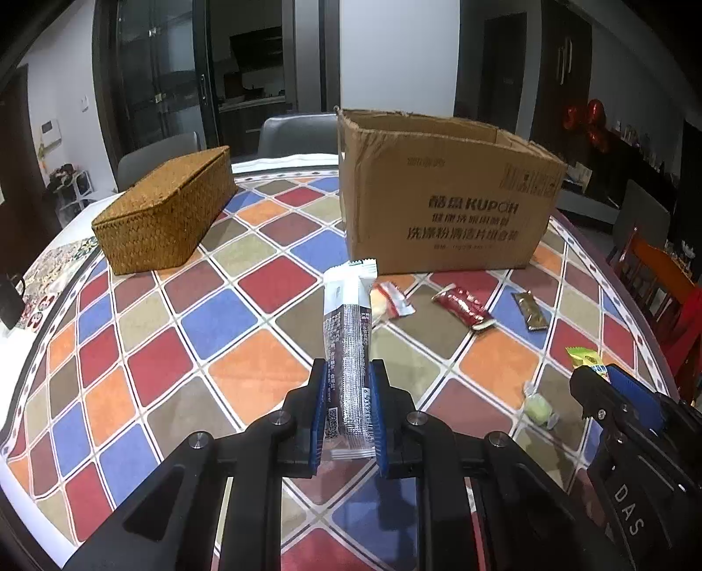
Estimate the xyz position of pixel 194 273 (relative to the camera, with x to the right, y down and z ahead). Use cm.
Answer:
(-18.8, -3.0, 29.2)

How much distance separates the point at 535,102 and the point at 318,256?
260.4cm

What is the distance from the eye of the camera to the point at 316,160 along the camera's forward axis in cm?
57.7

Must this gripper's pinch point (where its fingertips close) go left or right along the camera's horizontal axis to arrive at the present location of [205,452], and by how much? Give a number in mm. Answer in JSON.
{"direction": "left", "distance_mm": 39}

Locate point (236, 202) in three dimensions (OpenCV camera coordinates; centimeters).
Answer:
(-19.7, -17.0, 42.9)

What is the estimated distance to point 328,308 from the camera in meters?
0.141

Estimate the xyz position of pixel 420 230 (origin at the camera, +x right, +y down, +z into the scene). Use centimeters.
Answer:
(6.9, -6.4, 24.1)

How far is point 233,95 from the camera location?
259.3 cm

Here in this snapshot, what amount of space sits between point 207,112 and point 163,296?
1.469m

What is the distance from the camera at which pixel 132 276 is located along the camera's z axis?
0.295m

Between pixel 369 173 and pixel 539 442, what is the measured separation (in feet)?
0.836

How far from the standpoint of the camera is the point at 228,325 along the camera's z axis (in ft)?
0.779

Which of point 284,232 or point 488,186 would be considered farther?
point 284,232

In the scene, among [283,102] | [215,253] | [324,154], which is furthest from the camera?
[283,102]

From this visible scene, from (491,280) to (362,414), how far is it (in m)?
0.248

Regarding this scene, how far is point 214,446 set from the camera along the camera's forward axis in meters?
0.064

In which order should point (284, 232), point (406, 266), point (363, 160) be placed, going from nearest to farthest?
point (363, 160)
point (406, 266)
point (284, 232)

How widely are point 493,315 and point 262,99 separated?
342.4 centimetres

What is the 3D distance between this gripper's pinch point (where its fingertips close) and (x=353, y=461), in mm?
78

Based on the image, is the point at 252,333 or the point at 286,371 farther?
the point at 252,333

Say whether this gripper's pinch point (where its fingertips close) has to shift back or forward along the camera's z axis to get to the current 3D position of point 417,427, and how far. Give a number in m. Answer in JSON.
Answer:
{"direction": "back", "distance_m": 0.058}

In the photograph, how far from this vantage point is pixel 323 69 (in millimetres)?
973

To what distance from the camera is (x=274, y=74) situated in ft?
8.005

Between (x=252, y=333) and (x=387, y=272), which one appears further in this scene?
(x=387, y=272)

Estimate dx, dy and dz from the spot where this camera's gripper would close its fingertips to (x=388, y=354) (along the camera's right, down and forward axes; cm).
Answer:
(3.3, 1.1, 8.6)

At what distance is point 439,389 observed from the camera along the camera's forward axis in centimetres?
19.3

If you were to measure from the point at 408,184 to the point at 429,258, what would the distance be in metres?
0.089
